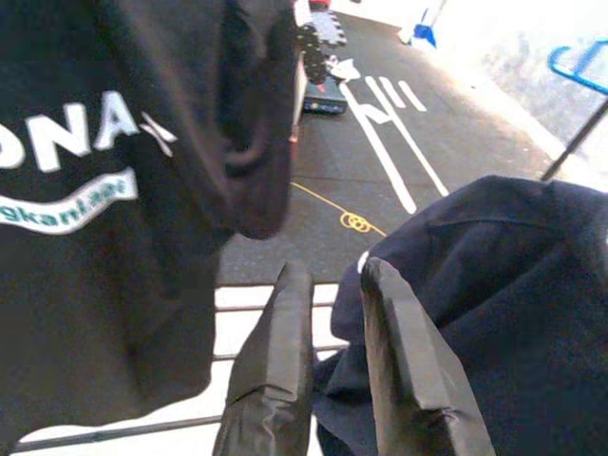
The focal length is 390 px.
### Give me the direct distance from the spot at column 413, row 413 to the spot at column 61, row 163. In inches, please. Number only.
10.6

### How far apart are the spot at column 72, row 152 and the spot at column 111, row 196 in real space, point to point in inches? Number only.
2.0

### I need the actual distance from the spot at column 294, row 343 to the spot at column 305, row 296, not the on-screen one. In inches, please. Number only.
0.7

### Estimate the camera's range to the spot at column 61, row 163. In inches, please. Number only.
9.8

